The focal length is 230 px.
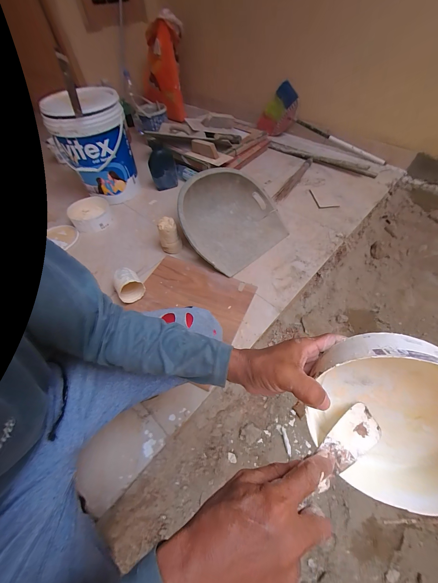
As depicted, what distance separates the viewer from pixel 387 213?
1214mm

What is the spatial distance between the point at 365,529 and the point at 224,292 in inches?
29.38

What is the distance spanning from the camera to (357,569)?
0.55 m

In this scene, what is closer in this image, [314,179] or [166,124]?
[314,179]

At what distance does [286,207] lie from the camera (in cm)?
109.9

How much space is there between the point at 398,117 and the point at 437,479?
1.67 m

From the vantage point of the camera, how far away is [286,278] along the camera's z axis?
2.853 ft

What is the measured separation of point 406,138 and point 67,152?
1778 millimetres

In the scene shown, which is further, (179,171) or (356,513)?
(179,171)

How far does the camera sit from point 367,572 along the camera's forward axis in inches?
21.83

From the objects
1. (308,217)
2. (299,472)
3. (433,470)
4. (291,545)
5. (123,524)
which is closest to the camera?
(291,545)

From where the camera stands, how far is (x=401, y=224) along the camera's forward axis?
4.204 ft

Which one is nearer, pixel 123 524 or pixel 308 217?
pixel 123 524

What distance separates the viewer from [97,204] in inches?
45.15

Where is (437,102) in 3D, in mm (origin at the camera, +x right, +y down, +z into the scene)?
(1035, -893, 1092)

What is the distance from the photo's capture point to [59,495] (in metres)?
0.36

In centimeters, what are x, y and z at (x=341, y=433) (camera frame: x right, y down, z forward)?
(14.5, 16.9, 27.5)

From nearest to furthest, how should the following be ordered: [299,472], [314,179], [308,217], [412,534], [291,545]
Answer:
[291,545] → [299,472] → [412,534] → [308,217] → [314,179]

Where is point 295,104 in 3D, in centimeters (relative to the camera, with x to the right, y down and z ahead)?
(49.2, -120.1, 148.0)

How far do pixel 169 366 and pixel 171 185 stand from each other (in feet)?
3.81

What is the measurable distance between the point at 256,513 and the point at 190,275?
749 mm

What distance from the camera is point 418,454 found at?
27.6 centimetres

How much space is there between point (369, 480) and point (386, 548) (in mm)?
585
